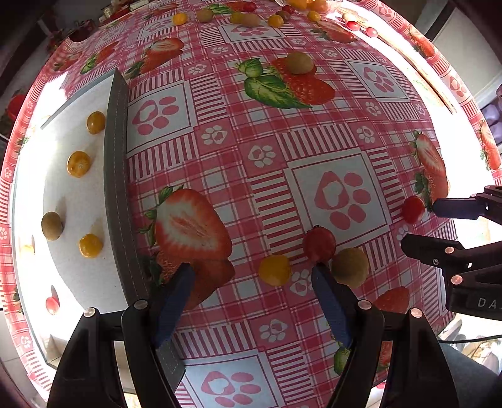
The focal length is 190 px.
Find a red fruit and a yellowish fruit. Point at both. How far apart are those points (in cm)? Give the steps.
Red fruit: at (190, 230), depth ≈ 12.8 cm
Yellowish fruit: at (274, 271), depth ≈ 10.9 cm
Gap across the image ≈ 5.9 cm
Depth gap = 12.8 − 10.9 = 1.9 cm
Total distance = √(gap across the image² + depth gap²) = √(5.9² + 1.9²) = 6.2 cm
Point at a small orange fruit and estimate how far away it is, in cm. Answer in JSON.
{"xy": [89, 244], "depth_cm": 10.7}
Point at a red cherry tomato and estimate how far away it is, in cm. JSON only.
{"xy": [413, 208], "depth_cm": 11.5}
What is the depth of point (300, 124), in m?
0.140
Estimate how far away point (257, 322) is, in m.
0.118
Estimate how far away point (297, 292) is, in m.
0.121
